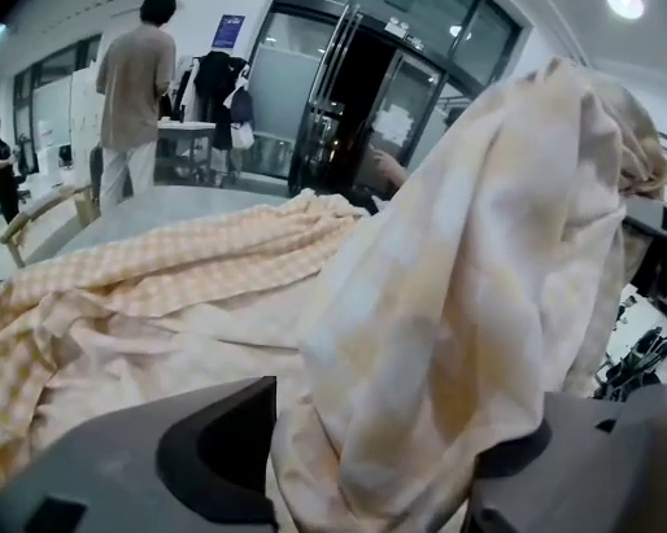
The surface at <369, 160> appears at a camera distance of 283.0 cm.
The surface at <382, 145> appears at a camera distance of 269.8 cm.
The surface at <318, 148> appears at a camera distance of 271.0 cm.
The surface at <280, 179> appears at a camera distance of 299.6 cm.
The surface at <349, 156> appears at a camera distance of 280.4 cm.
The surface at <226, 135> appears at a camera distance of 189.9 cm.
